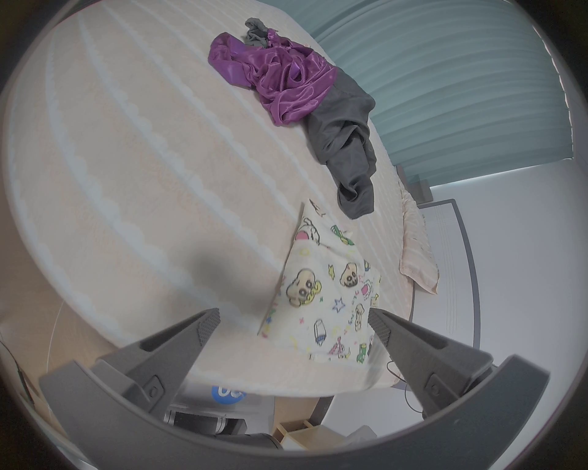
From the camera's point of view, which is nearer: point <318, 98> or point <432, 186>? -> point <318, 98>
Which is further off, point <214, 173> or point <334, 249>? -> point <334, 249>
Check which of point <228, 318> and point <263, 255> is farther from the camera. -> point <263, 255>
